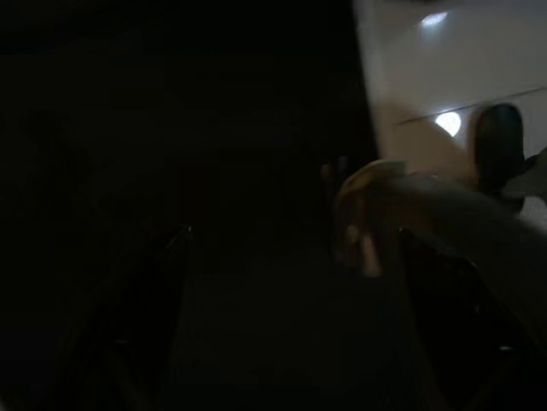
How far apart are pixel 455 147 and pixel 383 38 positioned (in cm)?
21.8

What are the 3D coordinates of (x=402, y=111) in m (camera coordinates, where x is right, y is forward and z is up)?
(0.213, 0.586, 0.157)

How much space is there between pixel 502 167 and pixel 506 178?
19mm

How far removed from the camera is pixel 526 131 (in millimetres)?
585

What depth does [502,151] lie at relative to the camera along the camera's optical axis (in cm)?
56.3

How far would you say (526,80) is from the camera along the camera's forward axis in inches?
22.64

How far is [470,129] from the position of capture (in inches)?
23.07

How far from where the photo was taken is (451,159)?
590mm

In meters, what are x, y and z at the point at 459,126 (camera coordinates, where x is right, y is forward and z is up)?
(0.309, 0.587, 0.132)

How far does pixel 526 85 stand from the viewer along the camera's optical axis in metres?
0.576

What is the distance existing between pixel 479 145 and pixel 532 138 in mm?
95

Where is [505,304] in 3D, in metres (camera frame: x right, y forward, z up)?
(0.045, 0.068, -0.020)

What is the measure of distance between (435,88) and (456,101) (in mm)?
42

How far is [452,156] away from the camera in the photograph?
23.21 inches

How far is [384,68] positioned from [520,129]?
0.244m

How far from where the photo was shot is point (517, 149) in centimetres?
56.1

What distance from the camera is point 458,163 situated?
0.590 m
